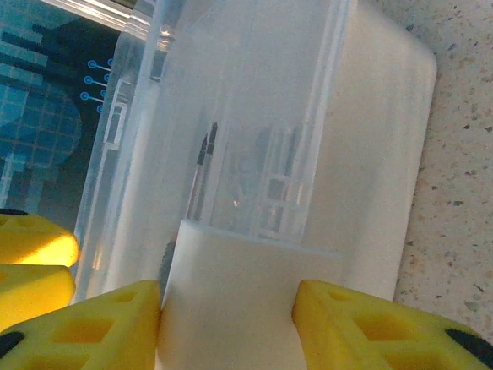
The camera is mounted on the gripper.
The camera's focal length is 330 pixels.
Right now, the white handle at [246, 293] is 1.1 cm from the gripper tips.
